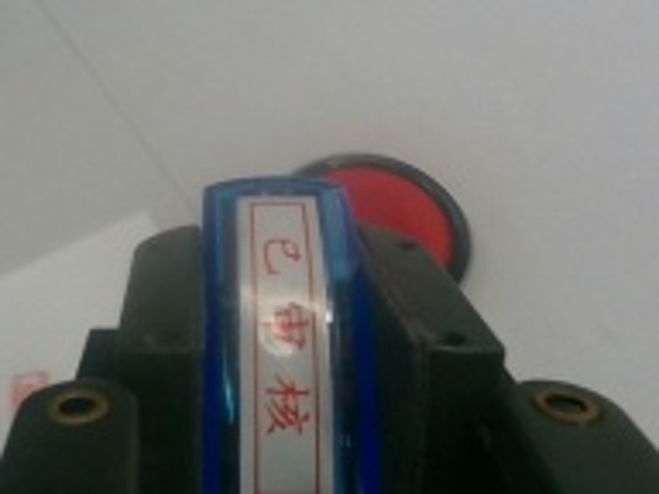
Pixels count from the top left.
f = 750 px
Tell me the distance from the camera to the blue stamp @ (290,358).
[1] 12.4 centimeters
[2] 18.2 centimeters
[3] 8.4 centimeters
3
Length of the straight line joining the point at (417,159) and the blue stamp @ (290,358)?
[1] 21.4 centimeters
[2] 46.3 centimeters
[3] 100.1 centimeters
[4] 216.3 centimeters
1
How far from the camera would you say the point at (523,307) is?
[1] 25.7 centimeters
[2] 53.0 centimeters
1
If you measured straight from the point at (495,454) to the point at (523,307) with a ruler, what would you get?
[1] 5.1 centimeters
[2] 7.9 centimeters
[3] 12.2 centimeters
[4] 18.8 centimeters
4
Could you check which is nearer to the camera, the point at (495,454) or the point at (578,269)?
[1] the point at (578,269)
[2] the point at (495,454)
2
